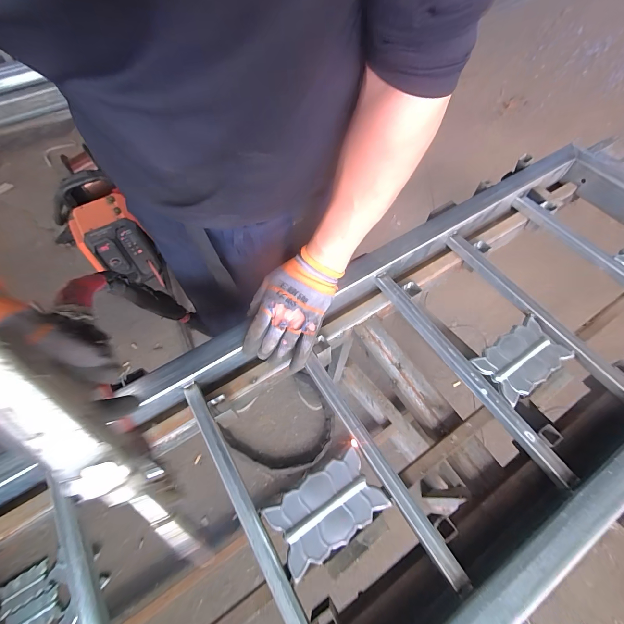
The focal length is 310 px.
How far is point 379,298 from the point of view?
1.751ft

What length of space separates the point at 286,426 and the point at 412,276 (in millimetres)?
901

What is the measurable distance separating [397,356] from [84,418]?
414mm

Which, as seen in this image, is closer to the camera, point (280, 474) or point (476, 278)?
point (280, 474)

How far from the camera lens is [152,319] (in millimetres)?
1319

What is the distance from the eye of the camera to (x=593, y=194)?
0.660 m

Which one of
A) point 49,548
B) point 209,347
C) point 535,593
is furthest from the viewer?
point 49,548

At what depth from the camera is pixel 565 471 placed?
390 millimetres

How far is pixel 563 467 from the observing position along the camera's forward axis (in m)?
0.392

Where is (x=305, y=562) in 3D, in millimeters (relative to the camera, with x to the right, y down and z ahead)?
(-8, 277, 345)

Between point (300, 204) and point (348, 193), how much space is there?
0.444ft

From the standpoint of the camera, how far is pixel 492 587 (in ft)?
1.042

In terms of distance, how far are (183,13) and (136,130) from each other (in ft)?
0.421

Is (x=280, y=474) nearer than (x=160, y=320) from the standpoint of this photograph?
Yes

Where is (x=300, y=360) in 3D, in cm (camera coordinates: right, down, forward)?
(-1.7, 6.9, 44.4)

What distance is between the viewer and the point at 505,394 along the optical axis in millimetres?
438

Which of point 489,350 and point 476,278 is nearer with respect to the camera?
point 489,350

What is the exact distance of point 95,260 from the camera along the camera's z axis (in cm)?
129.2

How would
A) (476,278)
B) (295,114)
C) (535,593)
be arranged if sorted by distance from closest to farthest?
(295,114)
(535,593)
(476,278)

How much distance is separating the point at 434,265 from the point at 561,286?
1603mm

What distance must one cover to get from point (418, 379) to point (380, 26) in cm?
42.5

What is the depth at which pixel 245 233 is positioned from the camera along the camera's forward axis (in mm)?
478

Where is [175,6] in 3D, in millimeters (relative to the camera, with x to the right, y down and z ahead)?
(-72, -162, 166)
